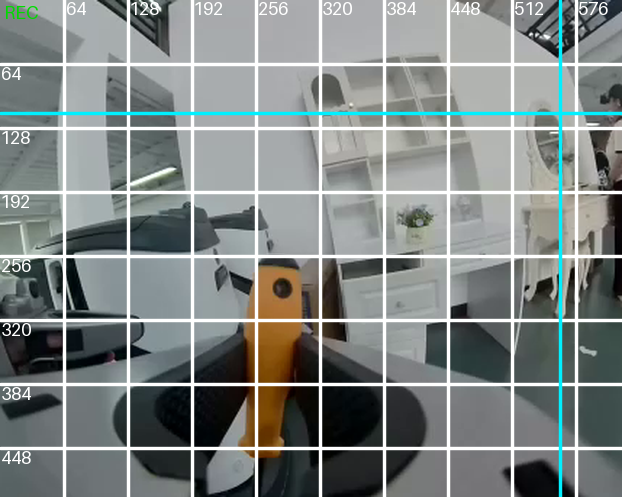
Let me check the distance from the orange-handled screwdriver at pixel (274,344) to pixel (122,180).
Roughly 497.7 centimetres.
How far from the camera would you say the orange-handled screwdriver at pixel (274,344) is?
Roughly 10.1 centimetres.
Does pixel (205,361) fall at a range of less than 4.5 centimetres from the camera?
No.
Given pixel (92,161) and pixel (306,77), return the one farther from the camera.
Pixel (306,77).
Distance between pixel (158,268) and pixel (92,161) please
Roughly 100.7 centimetres.
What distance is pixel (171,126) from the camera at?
Roughly 232.8 centimetres.
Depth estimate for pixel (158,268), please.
Roughly 40.6 centimetres.
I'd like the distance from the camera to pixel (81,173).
Roughly 69.8 centimetres.
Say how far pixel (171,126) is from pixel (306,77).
Roughly 224.9 centimetres.
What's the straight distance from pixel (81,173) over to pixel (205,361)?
Roughly 131.8 centimetres.
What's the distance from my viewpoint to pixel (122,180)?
Roughly 321.5 centimetres.
